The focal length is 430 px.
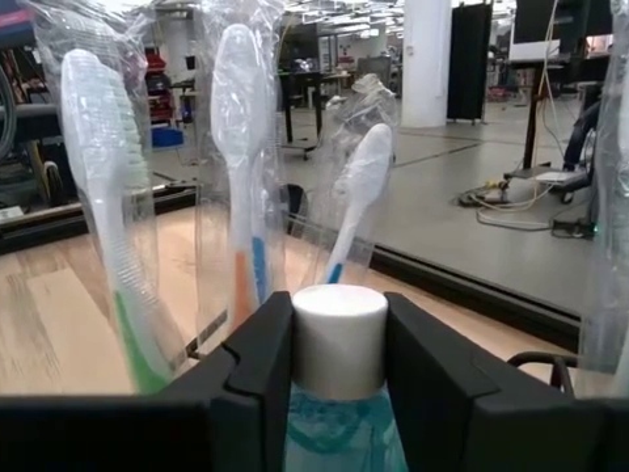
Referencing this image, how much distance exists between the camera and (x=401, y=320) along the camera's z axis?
87mm

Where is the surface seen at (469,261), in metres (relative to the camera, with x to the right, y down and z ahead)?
(0.805, 0.133, 2.243)

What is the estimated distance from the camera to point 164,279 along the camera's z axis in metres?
0.388

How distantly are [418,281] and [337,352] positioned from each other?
0.950 feet

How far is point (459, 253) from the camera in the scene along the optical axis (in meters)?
2.328

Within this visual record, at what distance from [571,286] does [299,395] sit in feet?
7.315

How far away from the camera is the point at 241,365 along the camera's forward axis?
6.7 cm

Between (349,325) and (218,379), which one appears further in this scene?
(349,325)

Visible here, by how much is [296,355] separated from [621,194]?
76mm

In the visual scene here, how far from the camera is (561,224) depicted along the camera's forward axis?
8.523ft

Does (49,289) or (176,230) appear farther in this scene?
(176,230)

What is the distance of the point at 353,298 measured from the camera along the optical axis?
0.099m

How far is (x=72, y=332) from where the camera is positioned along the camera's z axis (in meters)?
0.316

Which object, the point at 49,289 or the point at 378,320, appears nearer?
the point at 378,320

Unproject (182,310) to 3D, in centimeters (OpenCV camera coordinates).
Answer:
(-10.7, 6.0, 33.9)

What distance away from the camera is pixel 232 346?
74 millimetres

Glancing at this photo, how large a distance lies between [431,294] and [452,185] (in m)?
3.212

